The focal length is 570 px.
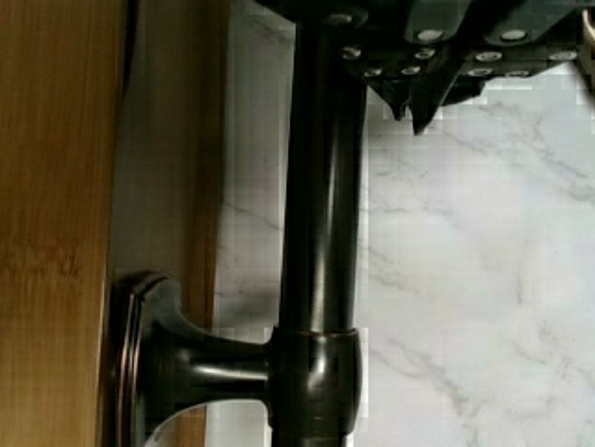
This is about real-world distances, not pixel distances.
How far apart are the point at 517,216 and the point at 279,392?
136 mm

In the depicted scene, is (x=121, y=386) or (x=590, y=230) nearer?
(x=121, y=386)

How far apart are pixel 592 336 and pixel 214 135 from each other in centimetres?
17.3

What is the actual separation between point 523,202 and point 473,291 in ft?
0.138

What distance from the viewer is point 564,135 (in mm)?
237

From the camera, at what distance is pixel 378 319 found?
0.239m

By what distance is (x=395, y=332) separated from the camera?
238mm

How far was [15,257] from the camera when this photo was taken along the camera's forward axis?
11.8 cm

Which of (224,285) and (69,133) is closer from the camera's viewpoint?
(69,133)

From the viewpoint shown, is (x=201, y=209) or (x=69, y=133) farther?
(x=201, y=209)

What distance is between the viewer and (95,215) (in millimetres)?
118

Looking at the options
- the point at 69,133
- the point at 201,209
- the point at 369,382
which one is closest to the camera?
the point at 69,133

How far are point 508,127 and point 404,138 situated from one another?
0.140ft

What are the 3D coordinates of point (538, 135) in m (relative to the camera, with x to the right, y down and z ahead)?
(0.099, -0.036, 0.237)

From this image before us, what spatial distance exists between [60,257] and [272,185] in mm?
129

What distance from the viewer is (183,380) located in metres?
0.151

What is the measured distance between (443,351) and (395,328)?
0.022 metres

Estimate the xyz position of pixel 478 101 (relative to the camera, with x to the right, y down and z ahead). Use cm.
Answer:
(7.5, -5.0, 23.7)

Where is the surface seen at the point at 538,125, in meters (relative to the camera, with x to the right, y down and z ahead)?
(0.099, -0.040, 0.237)

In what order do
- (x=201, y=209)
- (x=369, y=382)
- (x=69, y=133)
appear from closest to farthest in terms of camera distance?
(x=69, y=133)
(x=201, y=209)
(x=369, y=382)

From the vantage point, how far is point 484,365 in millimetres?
237

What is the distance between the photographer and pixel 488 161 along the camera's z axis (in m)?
0.237

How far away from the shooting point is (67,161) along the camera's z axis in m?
0.118
